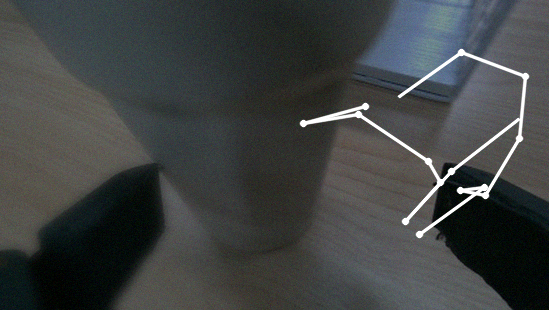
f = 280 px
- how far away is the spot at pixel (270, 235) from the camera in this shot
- Approx. 13.9 centimeters
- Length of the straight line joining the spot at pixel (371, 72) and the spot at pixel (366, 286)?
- Approx. 15.1 centimeters
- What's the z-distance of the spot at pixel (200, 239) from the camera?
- Approx. 15.7 centimeters
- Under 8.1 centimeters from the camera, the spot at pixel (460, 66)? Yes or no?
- No
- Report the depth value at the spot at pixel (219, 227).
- Approx. 13.9 centimeters
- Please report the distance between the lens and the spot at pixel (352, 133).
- Approx. 19.4 centimeters
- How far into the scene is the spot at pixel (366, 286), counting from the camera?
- Approx. 13.7 centimeters
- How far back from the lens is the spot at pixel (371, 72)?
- Approx. 21.4 centimeters
